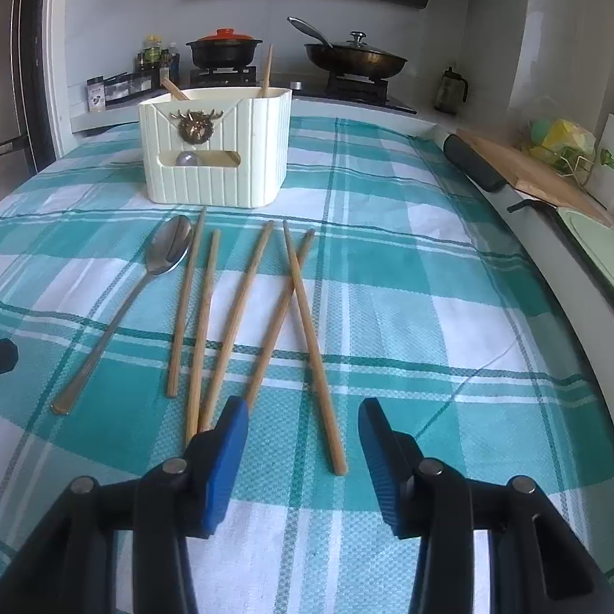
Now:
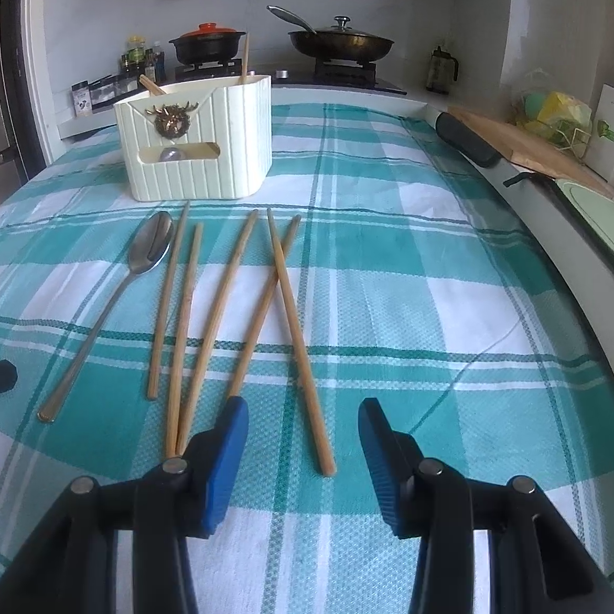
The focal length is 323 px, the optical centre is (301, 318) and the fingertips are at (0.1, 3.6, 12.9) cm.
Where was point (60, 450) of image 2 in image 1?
[74, 442]
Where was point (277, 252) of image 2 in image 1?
[293, 264]
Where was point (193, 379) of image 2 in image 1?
[213, 380]
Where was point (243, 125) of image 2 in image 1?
[265, 137]
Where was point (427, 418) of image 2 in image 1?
[430, 426]
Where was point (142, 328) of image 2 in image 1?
[160, 328]
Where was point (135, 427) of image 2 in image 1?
[153, 423]
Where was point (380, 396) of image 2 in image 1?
[386, 402]
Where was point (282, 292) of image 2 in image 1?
[298, 302]
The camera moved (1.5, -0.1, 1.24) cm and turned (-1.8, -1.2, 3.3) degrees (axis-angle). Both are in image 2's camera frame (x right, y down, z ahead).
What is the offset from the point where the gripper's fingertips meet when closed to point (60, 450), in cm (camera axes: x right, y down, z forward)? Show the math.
Match in image 1: (74, 442)
Lens distortion: too large to triangulate
Depth ≈ 13.7 cm
Right of the camera ≈ -14.1 cm
Down from the camera ≈ 7.6 cm
Offset = (right, down, depth) - fingertips = (-14.1, 7.6, 13.7) - (0.1, 3.6, 12.9) = (-14.2, 4.0, 0.8) cm
Between the fingers? no
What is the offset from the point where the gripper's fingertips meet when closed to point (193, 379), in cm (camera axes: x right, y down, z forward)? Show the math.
Match in image 1: (213, 380)
Lens distortion: too large to triangulate
Depth ≈ 17.6 cm
Right of the camera ≈ -6.2 cm
Down from the camera ≈ 3.5 cm
Offset = (right, down, depth) - fingertips = (-6.2, 3.5, 17.6) - (0.1, 3.6, 12.9) = (-6.3, -0.1, 4.7) cm
Between the fingers? no
